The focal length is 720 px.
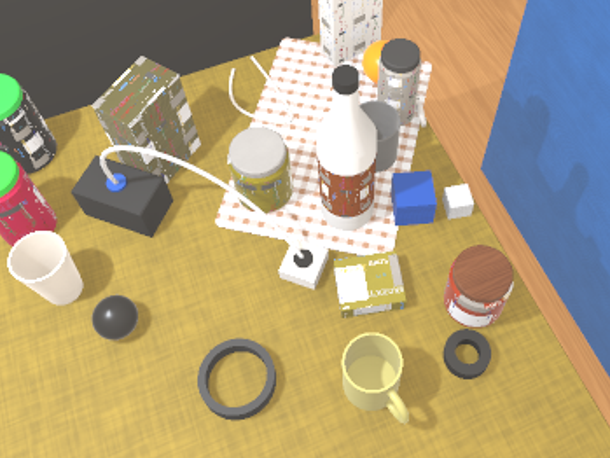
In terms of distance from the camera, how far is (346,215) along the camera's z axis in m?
0.992

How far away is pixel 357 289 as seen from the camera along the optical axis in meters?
0.963

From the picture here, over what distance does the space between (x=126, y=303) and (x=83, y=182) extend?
0.612 feet

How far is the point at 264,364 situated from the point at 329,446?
0.131m

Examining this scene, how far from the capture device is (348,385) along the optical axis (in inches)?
34.19

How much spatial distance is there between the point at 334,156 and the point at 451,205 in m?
0.226

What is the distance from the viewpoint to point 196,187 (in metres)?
1.082

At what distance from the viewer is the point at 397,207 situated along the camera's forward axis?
0.982 meters

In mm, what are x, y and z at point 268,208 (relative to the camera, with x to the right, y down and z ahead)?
(-52, -29, 1036)

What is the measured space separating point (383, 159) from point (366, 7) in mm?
249

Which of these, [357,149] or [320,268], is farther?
[320,268]

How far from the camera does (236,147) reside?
3.201ft

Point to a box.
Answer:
(369, 284)

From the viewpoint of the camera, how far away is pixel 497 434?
895mm

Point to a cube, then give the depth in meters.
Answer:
(413, 198), 0.987 meters

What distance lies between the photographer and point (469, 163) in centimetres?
192.8

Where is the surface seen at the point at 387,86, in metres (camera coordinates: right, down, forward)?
(0.119, -0.206, 1.026)
